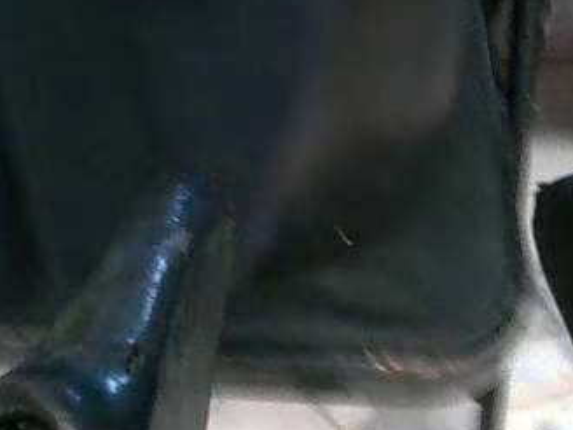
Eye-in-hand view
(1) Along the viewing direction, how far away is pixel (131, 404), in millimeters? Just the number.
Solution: 59
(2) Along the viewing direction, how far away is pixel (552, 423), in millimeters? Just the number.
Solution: 736
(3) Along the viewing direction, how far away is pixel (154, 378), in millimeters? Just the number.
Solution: 61
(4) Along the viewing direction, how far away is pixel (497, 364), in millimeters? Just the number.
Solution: 398
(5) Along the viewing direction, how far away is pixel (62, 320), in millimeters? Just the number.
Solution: 65
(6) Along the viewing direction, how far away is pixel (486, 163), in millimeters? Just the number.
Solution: 436
